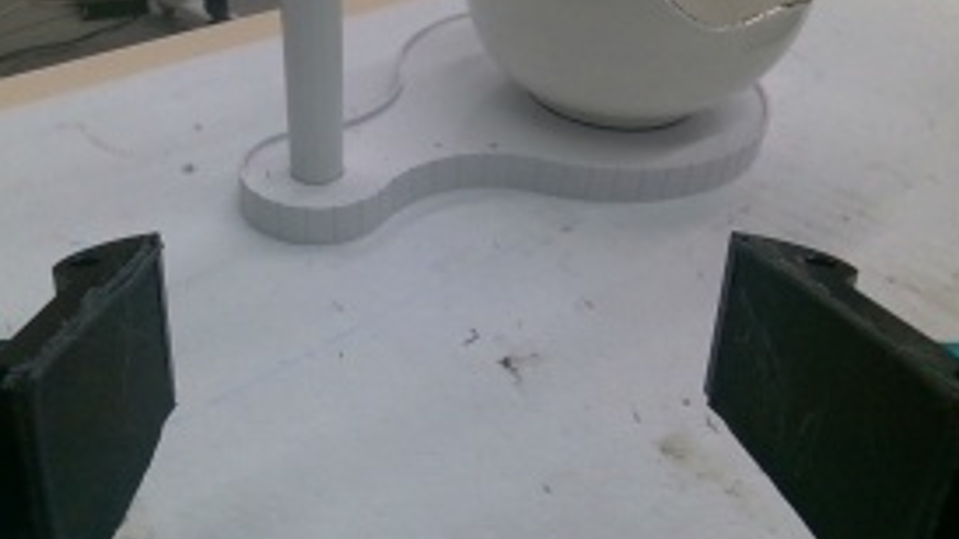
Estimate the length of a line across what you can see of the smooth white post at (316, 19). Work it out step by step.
Real size ≈ 1.8 cm
Opposite edges: (285, 19), (341, 19)
Apparent size = 341 - 285 = 56 px
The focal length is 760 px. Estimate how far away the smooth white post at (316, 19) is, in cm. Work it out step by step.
Depth = focal length * real size / apparent size = 760 * 1.8 / 56 = 24.4 cm
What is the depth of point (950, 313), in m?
0.25
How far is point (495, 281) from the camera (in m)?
0.26
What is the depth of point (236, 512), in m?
0.19
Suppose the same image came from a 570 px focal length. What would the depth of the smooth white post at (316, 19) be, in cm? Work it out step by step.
Depth = focal length * real size / apparent size = 570 * 1.8 / 56 = 18.3 cm
